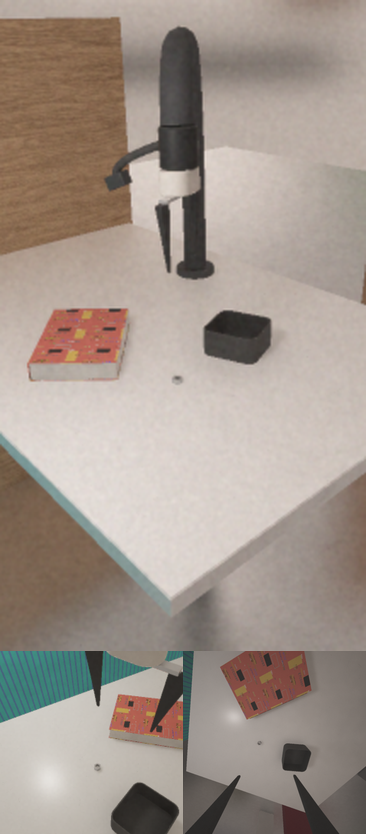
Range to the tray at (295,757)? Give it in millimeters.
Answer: 344 millimetres.
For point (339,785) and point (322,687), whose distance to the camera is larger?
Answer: Point (339,785).
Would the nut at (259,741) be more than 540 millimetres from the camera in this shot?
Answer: No.
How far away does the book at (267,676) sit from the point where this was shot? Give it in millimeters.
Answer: 214 millimetres.
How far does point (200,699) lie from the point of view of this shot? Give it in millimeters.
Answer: 266 millimetres.
